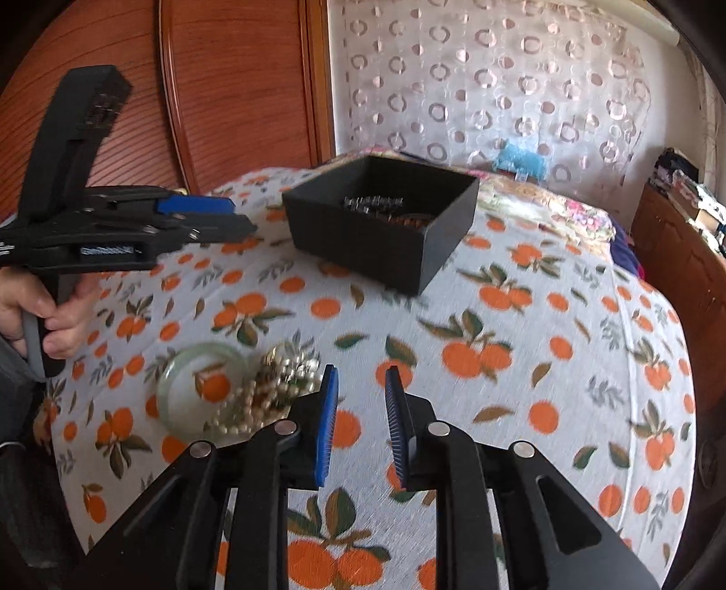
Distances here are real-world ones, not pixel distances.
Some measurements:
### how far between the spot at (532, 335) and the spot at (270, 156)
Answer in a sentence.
It's about 1219mm.

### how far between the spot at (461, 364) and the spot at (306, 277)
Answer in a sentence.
It's about 133mm.

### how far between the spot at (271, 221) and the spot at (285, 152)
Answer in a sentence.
It's about 1045mm.

